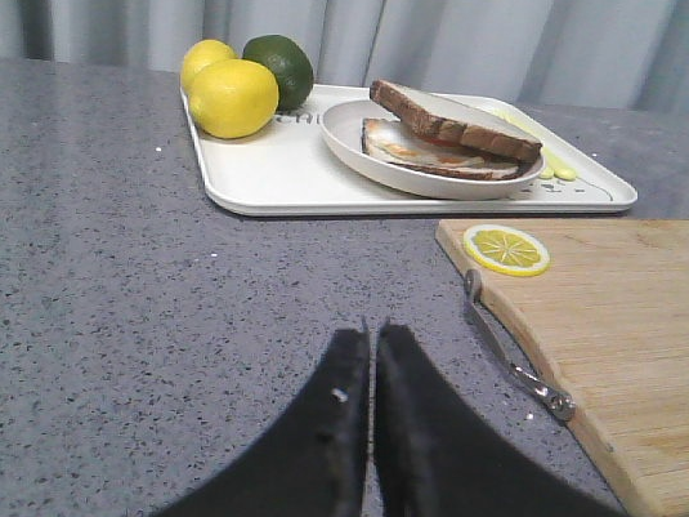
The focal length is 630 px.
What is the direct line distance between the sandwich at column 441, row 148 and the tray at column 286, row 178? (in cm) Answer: Straight line: 12.9 centimeters.
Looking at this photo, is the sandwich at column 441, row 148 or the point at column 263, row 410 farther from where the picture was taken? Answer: It's the sandwich at column 441, row 148.
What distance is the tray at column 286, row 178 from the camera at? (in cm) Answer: The camera is 49.2 centimeters from the tray at column 286, row 178.
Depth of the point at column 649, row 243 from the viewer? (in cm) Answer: 46.3 centimeters.
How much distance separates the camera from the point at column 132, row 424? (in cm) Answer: Close to 27.5 centimeters.
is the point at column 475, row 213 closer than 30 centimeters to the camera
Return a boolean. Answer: False
